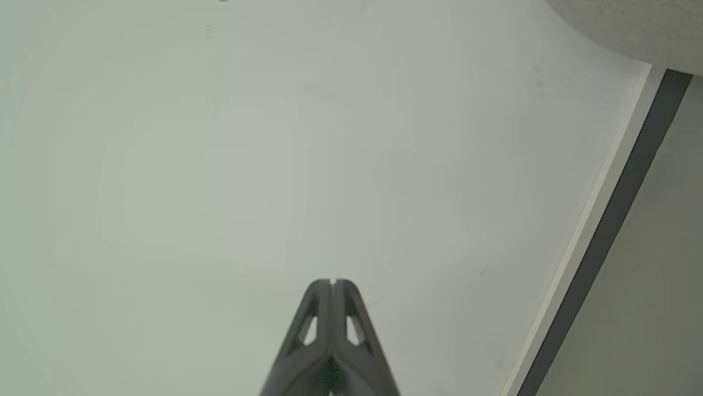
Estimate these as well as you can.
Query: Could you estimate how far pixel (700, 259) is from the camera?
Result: 51.0 centimeters
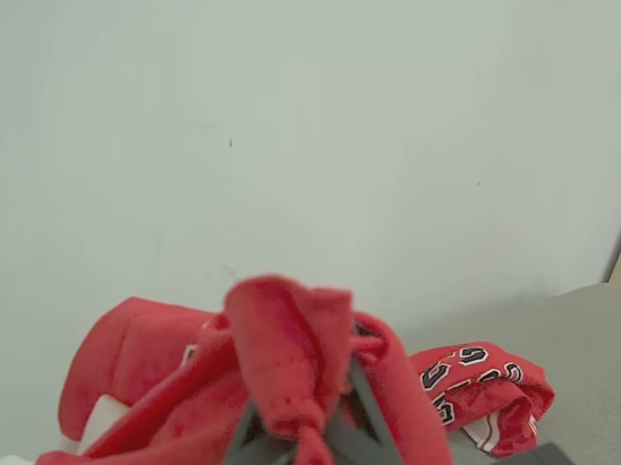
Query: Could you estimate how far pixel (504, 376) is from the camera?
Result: 57.0 centimeters
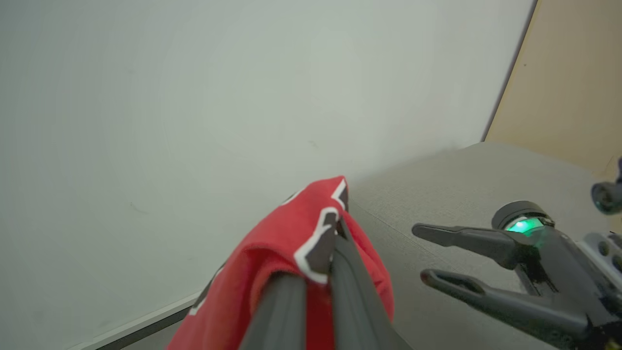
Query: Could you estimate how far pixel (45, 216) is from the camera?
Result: 36.5 centimeters
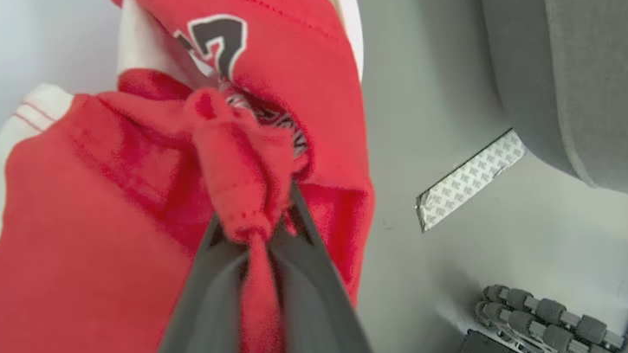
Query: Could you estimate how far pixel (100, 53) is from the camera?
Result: 22.2 centimeters
